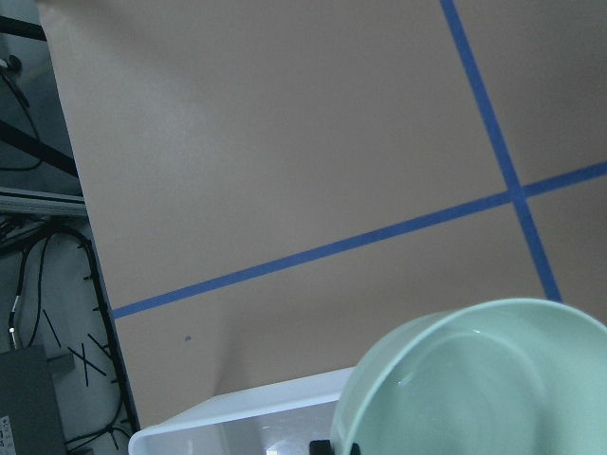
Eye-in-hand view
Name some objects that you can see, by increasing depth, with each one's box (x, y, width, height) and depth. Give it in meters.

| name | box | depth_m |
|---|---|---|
| black computer box | [0, 346, 66, 109] | 1.193 |
| black cable | [65, 394, 65, 58] | 1.304 |

